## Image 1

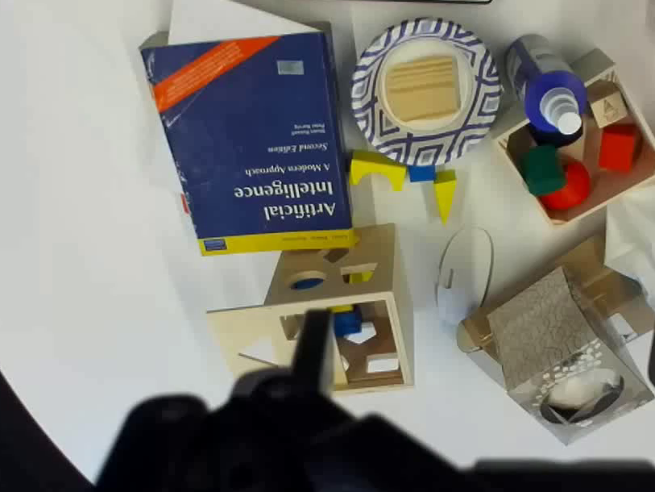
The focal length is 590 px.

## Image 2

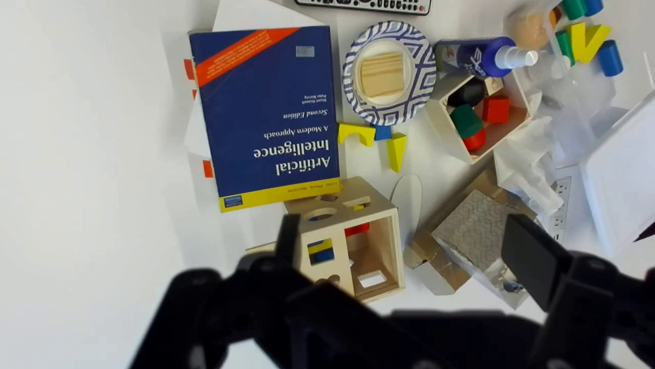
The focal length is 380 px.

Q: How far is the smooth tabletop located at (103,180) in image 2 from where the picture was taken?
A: Somewhere near 53.6 cm.
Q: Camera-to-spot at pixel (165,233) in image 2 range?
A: About 58.9 cm.
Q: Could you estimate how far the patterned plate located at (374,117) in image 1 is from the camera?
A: Roughly 63.2 cm.
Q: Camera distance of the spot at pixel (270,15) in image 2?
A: Looks like 48.2 cm.
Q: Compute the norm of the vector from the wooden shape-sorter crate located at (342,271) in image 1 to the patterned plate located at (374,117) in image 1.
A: approx 16.9 cm
